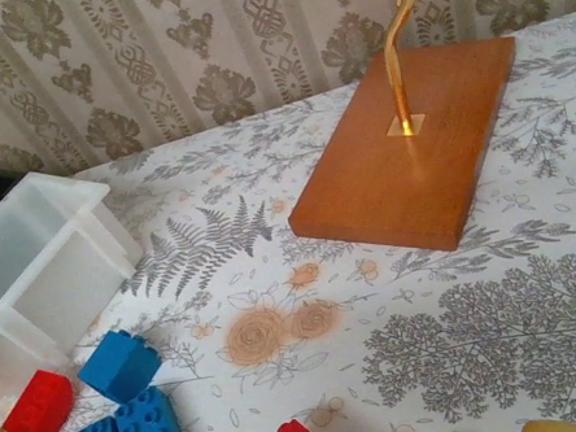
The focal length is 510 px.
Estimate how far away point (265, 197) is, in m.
0.432
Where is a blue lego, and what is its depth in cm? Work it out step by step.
Pixel: (121, 367)
Edges: (102, 393), (142, 339)
Span in the image = √((142 - 102)² + (393 - 339)²) = 67 px
Actual span ≈ 4.2 cm
Distance = focal length · actual span / span in the image = 510 · 4.2 / 67 = 32.0 cm
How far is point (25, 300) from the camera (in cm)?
35.9
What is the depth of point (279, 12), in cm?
46.0
